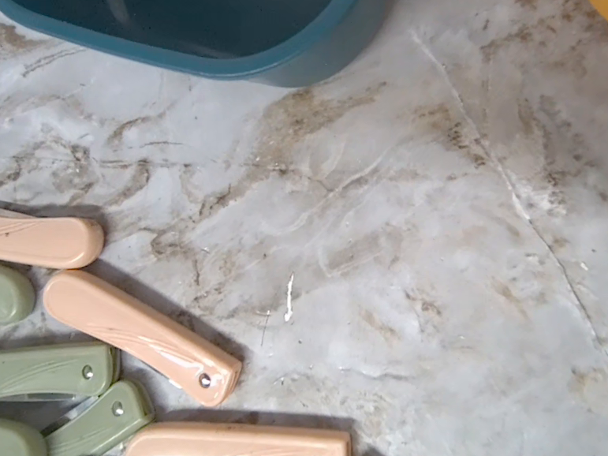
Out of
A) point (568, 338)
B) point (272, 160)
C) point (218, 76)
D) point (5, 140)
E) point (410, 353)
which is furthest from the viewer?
point (5, 140)

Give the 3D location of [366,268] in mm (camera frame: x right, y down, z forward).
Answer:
(27, 15, 221)

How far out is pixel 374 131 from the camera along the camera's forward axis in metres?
0.22

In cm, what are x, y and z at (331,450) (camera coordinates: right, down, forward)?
(1.3, 8.1, 21.7)

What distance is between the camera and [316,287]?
0.23 meters

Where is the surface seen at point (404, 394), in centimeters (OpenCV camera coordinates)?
(4.2, 6.2, 21.6)

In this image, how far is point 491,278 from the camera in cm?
20.3

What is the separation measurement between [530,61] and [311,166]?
0.10 metres

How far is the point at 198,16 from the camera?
24.3 centimetres

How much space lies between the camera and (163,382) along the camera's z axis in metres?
0.25

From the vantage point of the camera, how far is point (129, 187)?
0.853 feet

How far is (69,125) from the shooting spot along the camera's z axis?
10.69 inches

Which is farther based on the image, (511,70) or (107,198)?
(107,198)

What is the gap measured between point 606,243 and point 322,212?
11.2 cm

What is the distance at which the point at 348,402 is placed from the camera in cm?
22.4

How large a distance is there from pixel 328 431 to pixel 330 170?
0.10 metres

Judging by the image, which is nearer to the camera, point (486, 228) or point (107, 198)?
point (486, 228)

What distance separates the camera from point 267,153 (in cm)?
23.6

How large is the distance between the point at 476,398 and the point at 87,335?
0.18 meters

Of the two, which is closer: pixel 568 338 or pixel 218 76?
pixel 218 76

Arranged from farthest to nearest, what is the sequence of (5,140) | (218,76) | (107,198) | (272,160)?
(5,140)
(107,198)
(272,160)
(218,76)

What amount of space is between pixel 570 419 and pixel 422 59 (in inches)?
5.60

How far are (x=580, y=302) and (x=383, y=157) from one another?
93mm
